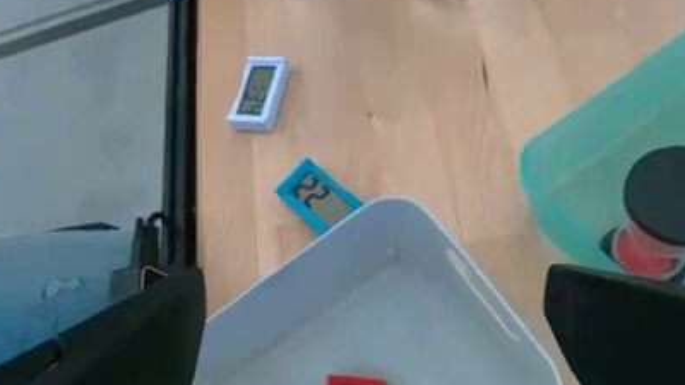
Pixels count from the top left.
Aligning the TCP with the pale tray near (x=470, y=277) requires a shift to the right.
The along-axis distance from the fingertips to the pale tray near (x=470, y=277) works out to 17 cm.
